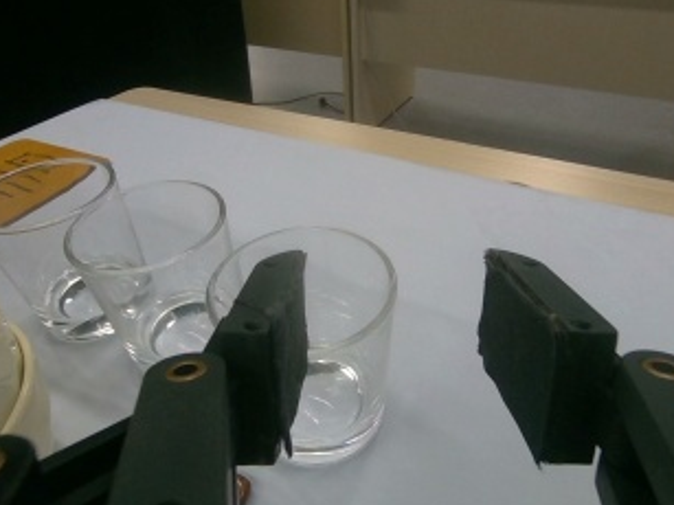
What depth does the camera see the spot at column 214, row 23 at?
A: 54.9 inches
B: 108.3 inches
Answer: A
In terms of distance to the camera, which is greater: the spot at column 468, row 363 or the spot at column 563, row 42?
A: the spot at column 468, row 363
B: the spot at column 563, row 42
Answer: B
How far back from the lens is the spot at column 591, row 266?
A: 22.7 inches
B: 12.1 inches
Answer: B
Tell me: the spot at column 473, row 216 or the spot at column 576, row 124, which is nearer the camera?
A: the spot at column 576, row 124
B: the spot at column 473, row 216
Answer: B
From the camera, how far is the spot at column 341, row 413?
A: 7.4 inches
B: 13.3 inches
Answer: A
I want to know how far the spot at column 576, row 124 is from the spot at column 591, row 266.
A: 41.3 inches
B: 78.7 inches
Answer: B
